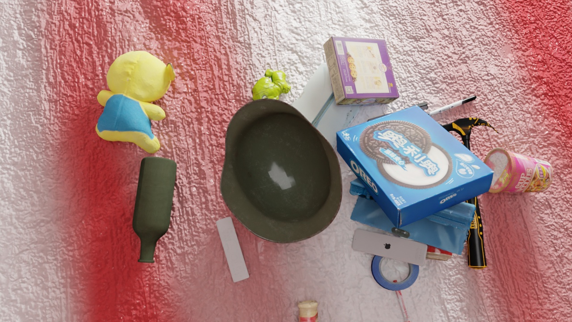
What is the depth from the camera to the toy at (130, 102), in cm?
86.5
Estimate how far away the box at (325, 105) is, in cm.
90.3
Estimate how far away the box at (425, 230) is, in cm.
81.1
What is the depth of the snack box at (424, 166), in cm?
79.0
